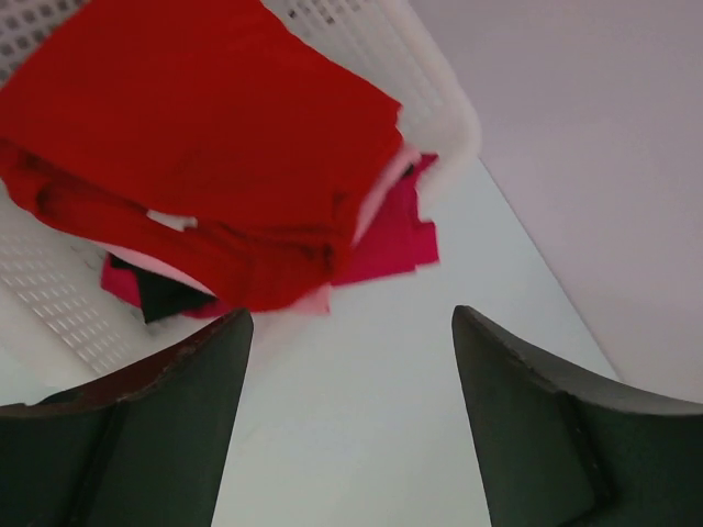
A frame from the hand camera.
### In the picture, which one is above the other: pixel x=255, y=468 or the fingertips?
In the picture, the fingertips are above pixel x=255, y=468.

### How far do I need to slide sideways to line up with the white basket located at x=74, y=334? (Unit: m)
Should be 0.152 m left.

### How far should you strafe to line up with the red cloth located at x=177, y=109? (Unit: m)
Roughly 0.114 m left.

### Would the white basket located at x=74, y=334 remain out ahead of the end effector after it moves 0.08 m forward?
Nope.

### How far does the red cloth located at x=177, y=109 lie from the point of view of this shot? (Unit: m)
Close to 0.279 m.

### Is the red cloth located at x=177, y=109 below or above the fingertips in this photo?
In the photo, the red cloth located at x=177, y=109 is above the fingertips.

